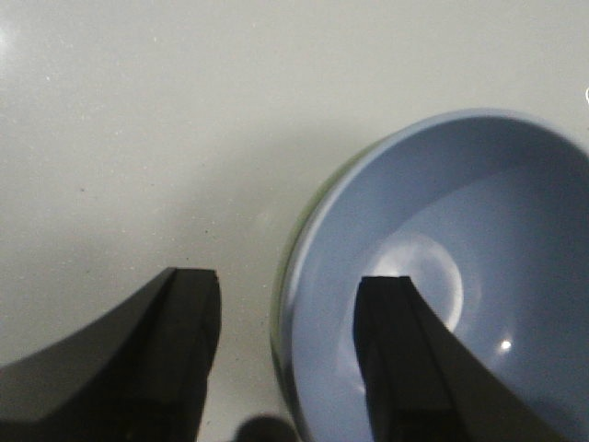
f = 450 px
How far does the spot at (229, 425) lie from the point of view of this shot?
=> Approx. 7.5 inches
Q: distance between the spot at (229, 425) and the spot at (445, 203)?
=> Approx. 5.1 inches
What distance is there between the spot at (448, 179) and the spot at (360, 47)?
=> Approx. 2.9 inches
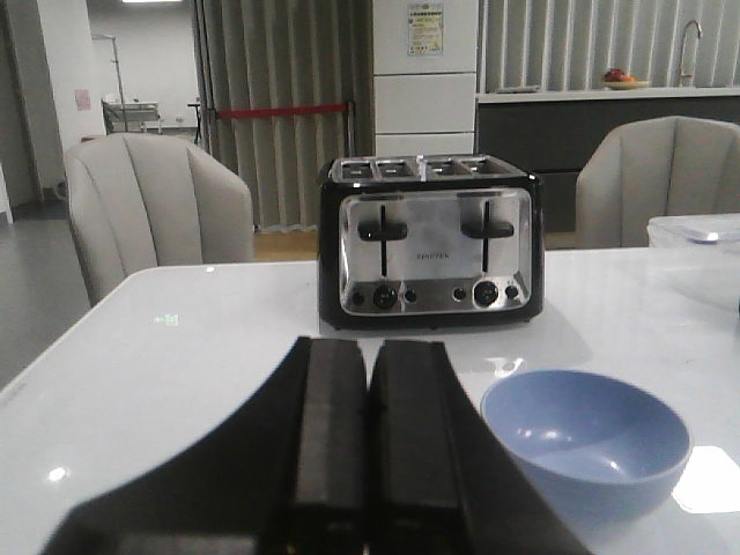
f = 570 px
How far does the spot at (404, 56) lie from the point of view of this shot?
=> Approx. 127.0 inches
Q: distance between the spot at (372, 205) and the spot at (570, 269)?
=> Approx. 15.5 inches
What distance is there between the spot at (531, 450) and the spot at (510, 434)?
=> Approx. 0.9 inches
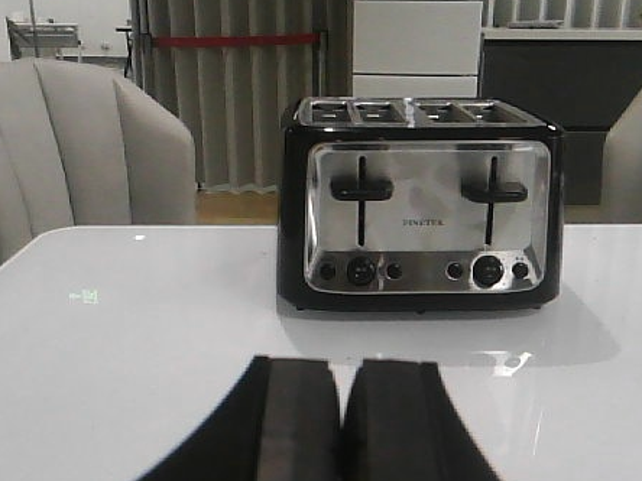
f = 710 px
How far does the spot at (20, 174) lie from the point of view of this shot?
=> Approx. 58.2 inches
Q: distance between the spot at (629, 127) and the spot at (20, 174)?
=> Approx. 52.6 inches
What distance is there between the spot at (55, 156) and the spot at (516, 250)?
=> Approx. 47.8 inches
